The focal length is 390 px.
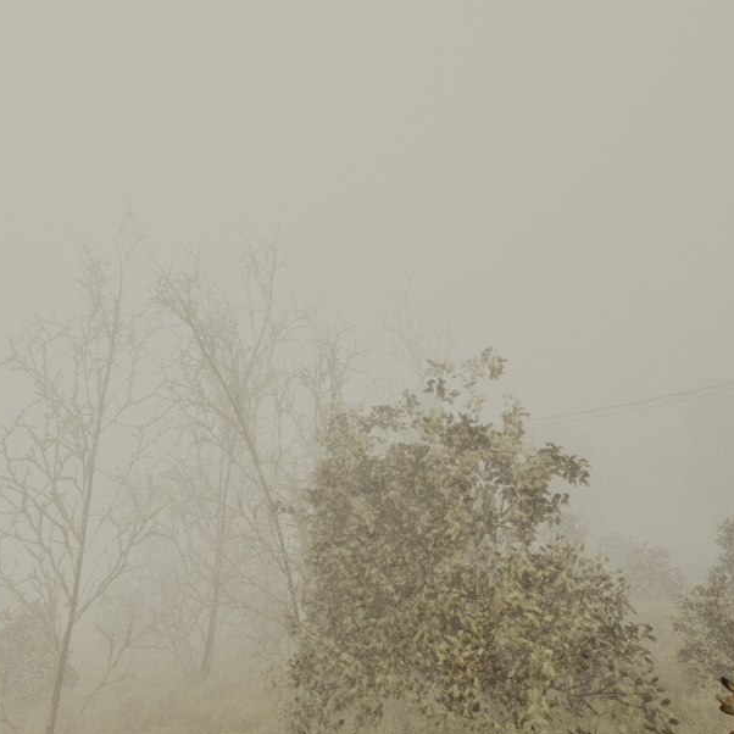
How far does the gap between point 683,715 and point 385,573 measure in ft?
19.7

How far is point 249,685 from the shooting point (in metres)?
11.0

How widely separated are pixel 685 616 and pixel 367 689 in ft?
24.4

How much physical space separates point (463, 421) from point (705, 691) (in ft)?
23.9

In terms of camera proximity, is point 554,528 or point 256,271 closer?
point 256,271

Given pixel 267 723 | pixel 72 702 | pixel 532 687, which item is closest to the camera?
pixel 532 687

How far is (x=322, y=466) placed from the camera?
28.4 feet

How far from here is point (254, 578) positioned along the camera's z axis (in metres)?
14.2

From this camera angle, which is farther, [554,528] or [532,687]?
[554,528]

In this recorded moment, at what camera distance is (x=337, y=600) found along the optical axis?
7476 mm

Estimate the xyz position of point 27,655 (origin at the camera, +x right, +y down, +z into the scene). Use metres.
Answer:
(-9.32, 7.97, 10.89)

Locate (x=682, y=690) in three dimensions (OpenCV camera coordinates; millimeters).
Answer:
(6551, 6752, 7907)

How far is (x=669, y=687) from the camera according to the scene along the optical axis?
788 cm

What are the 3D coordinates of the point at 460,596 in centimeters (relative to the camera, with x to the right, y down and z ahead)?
(153, 379, 633)

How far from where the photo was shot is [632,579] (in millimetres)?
19633

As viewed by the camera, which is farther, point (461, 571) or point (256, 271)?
point (256, 271)

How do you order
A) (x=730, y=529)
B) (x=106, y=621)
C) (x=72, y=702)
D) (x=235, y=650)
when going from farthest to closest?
(x=106, y=621) → (x=235, y=650) → (x=730, y=529) → (x=72, y=702)

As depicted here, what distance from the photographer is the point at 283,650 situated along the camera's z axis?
13.5 m

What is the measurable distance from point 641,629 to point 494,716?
8.44 metres

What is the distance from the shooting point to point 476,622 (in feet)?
18.5
